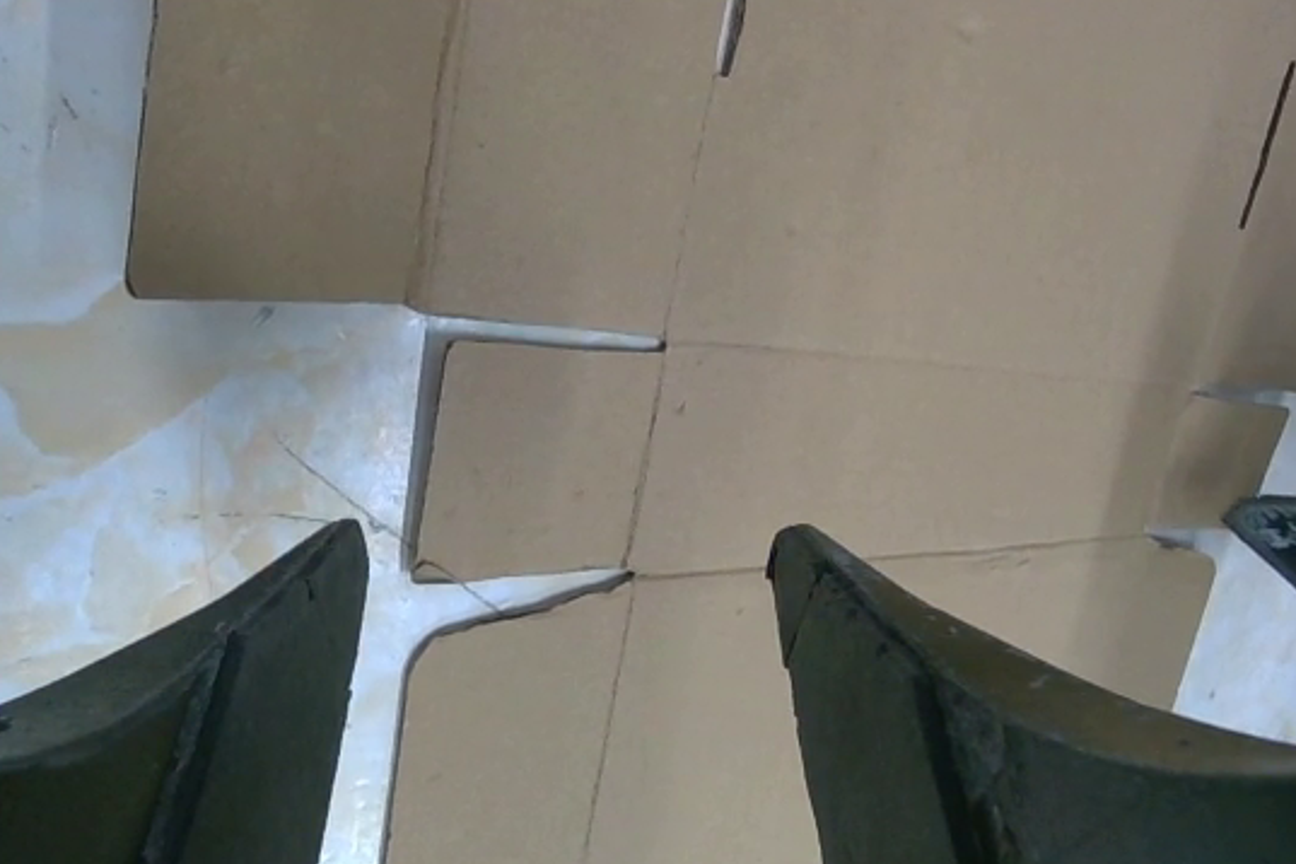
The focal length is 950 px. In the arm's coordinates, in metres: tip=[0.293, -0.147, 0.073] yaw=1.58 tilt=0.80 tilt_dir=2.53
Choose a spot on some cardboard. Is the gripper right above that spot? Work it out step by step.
Cardboard: at (539, 428)
Going straight down, the gripper lands at: (436, 459)
Gap right in the picture ≈ 0.025 m
Gap up in the picture ≈ 0.003 m
Picture right, in the arm's axes = (cos(yaw), sin(yaw)) = (cos(1.58), sin(1.58)) = (-0.009, 1.000)
Picture up, in the arm's axes = (-sin(yaw), cos(yaw)) = (-1.000, -0.009)
Move = gap right × picture right + gap up × picture up = 0.025 × (-0.009, 1.000) + 0.003 × (-1.000, -0.009) = (-0.003, 0.025) m
Target = tip + move = (0.293, -0.147) + (-0.003, 0.025) = (0.290, -0.122) m
Length of the move = √((-0.003)² + 0.025²) = 0.025 m
Lined up (within 0.02 m)? 0.025 ≥ 0.02, so no
